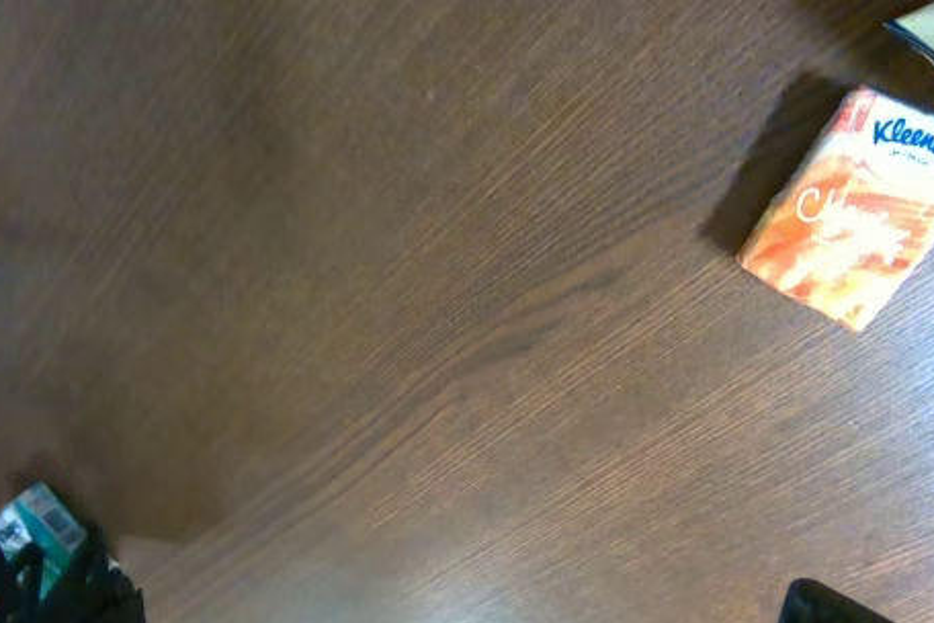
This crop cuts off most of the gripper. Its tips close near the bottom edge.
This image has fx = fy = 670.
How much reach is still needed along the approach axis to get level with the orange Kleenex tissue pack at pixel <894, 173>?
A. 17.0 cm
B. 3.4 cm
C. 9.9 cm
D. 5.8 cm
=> A. 17.0 cm
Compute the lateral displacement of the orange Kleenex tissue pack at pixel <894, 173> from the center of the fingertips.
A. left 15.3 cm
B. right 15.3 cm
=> B. right 15.3 cm
